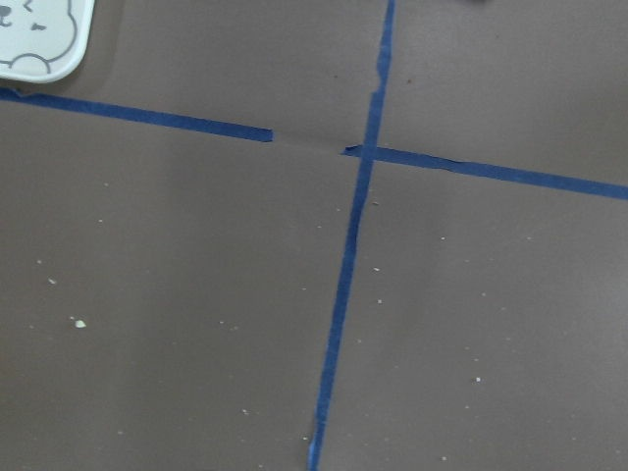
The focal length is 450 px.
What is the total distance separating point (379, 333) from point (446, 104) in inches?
6.97

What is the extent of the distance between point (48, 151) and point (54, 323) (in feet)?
0.42

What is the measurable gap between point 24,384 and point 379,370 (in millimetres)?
264

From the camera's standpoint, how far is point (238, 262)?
0.34 m

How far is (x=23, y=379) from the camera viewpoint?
337mm

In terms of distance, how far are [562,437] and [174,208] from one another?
33.2 cm

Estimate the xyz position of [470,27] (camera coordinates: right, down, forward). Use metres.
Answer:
(0.116, -0.154, 0.339)

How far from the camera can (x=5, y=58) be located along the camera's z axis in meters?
0.34

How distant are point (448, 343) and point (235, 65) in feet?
0.86

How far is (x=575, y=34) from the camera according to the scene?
0.34 m

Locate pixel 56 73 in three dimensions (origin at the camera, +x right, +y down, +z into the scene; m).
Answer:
(-0.192, -0.120, 0.336)

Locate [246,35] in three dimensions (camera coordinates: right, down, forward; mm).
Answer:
(-51, -149, 341)

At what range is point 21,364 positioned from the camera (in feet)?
1.11

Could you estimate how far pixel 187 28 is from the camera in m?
0.34

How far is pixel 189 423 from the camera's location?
334 mm

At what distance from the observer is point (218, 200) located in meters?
0.34

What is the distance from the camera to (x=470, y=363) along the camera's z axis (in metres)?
0.33

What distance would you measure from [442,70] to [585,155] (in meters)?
0.12
